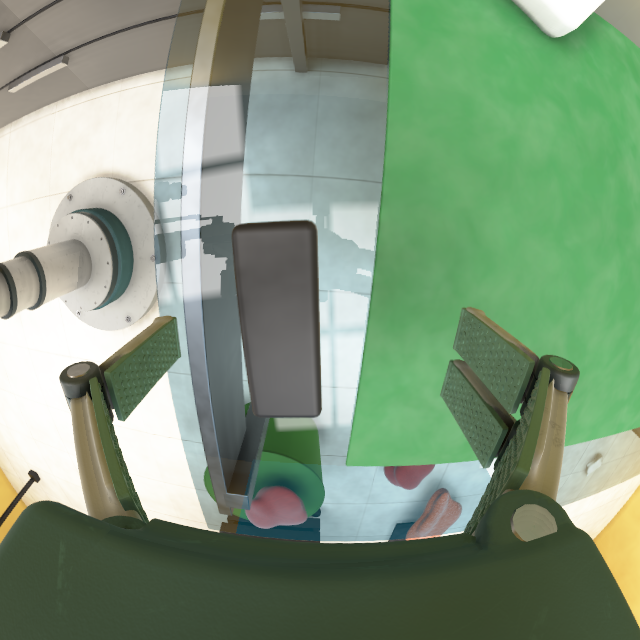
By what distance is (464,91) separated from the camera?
166 mm

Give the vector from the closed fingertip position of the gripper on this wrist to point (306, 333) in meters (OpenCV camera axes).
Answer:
(-0.007, -0.006, 0.048)

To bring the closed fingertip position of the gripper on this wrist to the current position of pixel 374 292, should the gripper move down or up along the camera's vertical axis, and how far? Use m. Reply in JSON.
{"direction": "up", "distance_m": 0.035}

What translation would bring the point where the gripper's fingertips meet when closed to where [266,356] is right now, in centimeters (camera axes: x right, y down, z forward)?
(-3.8, 1.2, 5.4)

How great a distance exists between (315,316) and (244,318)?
0.168 feet

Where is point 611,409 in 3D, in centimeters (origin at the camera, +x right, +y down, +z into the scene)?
(39.1, 12.0, 27.2)

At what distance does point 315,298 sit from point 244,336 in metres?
0.06

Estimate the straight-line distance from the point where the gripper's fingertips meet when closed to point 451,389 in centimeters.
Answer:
8.6

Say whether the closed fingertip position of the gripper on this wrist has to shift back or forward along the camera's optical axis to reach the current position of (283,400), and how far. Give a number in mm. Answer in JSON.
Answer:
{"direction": "forward", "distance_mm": 68}

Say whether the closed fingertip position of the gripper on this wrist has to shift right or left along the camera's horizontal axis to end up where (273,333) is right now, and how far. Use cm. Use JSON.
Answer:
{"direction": "left", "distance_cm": 3.1}

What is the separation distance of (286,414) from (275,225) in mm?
150

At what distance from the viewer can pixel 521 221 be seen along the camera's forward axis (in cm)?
19.9

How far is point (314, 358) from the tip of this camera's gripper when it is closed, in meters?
0.06

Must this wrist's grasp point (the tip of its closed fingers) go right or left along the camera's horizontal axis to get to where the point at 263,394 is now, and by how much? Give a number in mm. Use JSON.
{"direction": "left", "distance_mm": 43}

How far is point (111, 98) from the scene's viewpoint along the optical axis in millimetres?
715

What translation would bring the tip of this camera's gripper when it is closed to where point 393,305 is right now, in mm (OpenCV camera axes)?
(57, -26, 49)

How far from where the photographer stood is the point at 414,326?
230 mm

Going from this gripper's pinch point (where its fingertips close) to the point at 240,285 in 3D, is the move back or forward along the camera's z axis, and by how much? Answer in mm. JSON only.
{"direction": "forward", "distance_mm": 36}

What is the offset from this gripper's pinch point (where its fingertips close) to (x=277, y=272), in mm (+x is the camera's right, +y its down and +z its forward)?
(-26, -48, 32)

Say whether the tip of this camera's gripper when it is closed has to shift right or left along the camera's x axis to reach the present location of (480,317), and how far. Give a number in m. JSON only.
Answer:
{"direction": "right", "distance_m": 0.087}
